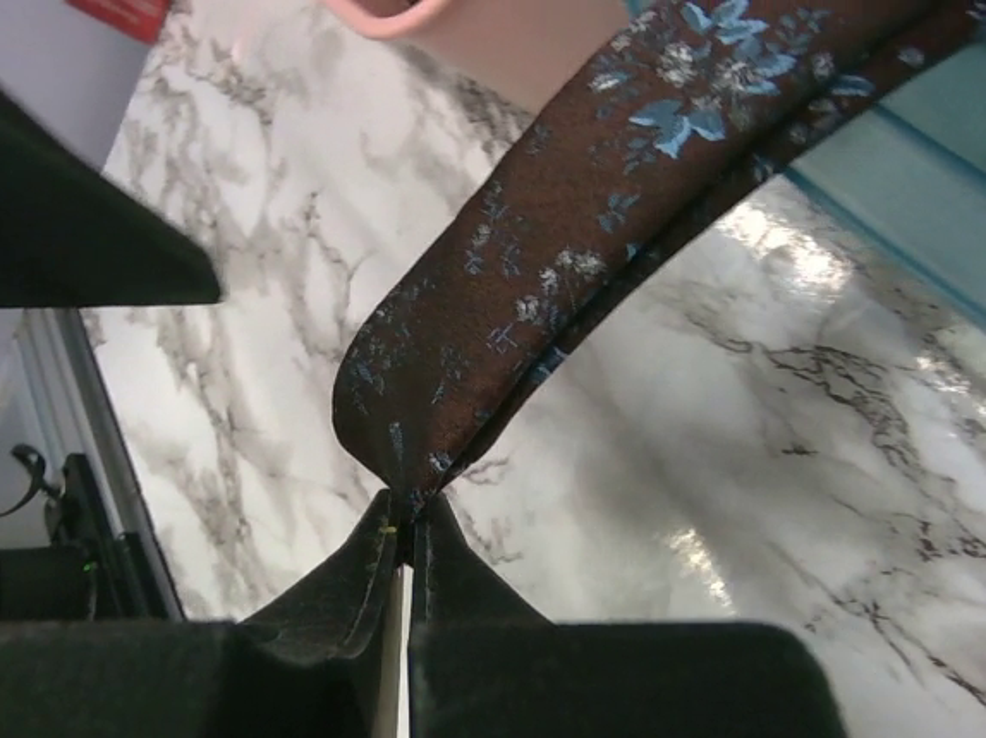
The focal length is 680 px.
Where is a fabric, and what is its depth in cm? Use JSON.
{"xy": [708, 95], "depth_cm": 9.4}
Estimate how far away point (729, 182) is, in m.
0.098
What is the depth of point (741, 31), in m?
0.093
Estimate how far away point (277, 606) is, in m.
0.085
